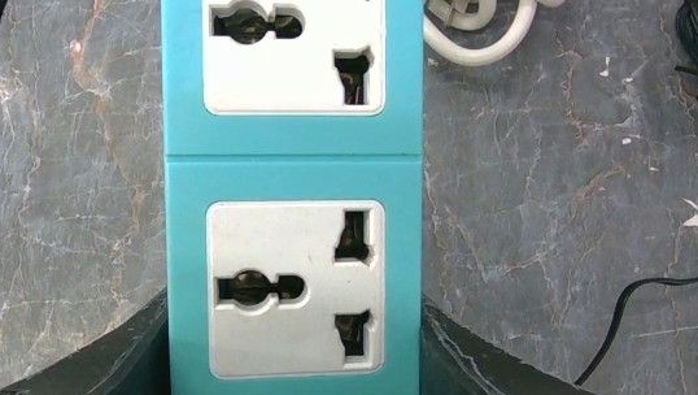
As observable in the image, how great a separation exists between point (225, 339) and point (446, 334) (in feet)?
0.135

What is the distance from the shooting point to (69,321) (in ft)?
0.789

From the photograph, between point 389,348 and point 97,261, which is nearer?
point 389,348

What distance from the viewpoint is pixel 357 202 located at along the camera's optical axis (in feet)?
0.351

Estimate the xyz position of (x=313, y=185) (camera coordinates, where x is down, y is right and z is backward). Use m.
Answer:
(-0.002, -0.007, -0.105)

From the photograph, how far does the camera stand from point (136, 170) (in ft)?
0.829

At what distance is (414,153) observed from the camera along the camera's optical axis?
4.29 inches

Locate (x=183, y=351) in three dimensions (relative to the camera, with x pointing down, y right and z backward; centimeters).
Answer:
(2.9, -3.1, -10.1)

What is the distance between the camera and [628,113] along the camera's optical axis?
0.831ft

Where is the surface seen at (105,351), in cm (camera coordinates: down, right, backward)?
(2.6, -4.1, -9.0)

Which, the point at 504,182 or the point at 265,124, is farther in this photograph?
the point at 504,182

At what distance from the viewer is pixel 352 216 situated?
0.357 feet

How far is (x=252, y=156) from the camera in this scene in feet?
0.338

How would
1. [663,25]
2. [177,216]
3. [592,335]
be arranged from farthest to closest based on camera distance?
1. [663,25]
2. [592,335]
3. [177,216]

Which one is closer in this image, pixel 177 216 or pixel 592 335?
pixel 177 216

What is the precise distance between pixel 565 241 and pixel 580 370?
0.053 meters

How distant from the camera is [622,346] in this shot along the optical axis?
235 millimetres

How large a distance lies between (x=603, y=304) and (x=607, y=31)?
0.391 ft

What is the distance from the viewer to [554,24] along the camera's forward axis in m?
0.262

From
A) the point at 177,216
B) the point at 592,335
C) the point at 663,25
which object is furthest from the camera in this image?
the point at 663,25

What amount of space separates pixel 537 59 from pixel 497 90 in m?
0.023

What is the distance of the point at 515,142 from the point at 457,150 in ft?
0.082

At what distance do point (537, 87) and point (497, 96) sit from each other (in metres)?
0.018
